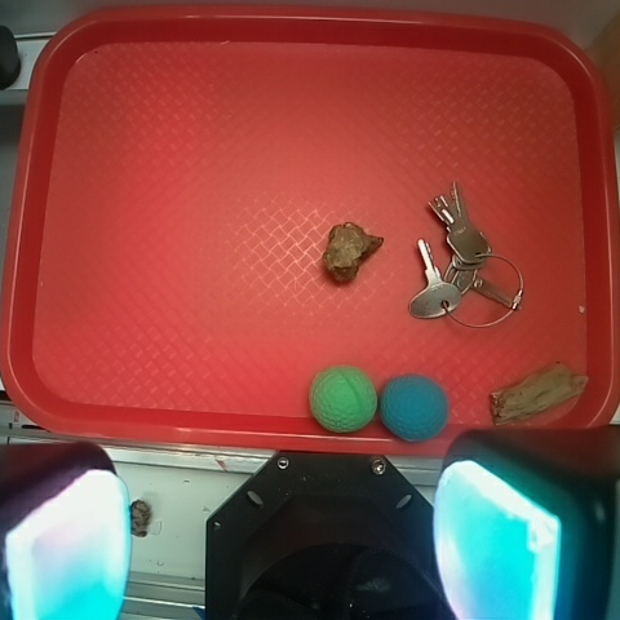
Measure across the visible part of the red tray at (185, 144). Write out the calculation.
Real span ≈ 42.3 cm
Edge pixels: (12, 214), (619, 245)
Apparent span = sqrt((619 - 12)^2 + (245 - 214)^2) = 608 px
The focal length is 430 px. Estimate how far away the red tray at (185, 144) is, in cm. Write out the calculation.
Depth = focal length * real span / apparent span = 430 * 42.3 / 608 = 29.9 cm
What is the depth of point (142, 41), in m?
0.318
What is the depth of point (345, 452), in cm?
26.2
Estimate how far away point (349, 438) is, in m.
0.260
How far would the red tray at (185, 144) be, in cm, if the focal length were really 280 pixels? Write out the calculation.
Depth = focal length * real span / apparent span = 280 * 42.3 / 608 = 19.5 cm
